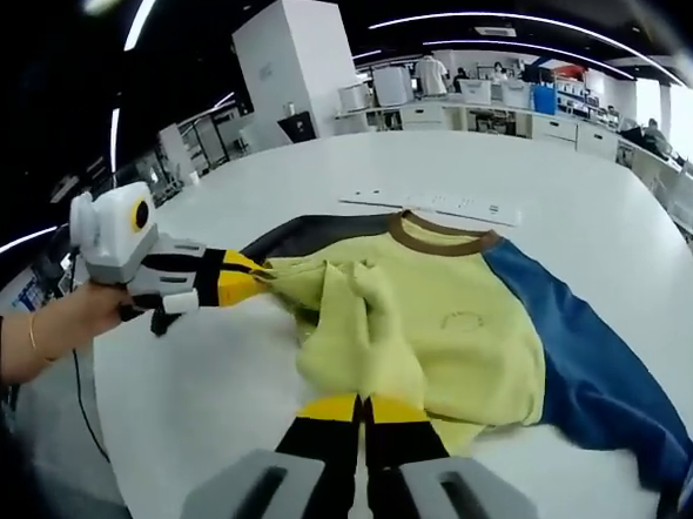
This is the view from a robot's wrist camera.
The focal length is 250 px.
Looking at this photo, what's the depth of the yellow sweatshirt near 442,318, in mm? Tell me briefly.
191 mm from the camera.

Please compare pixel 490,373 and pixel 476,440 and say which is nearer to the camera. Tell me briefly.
Pixel 476,440, by the look of it.

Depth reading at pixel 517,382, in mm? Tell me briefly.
I'd estimate 124 mm.

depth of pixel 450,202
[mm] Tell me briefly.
Pixel 450,202 sits about 345 mm away.

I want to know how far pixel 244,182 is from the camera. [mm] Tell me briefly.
Somewhere near 796 mm.

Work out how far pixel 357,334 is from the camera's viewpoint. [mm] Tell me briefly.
Somewhere near 143 mm.

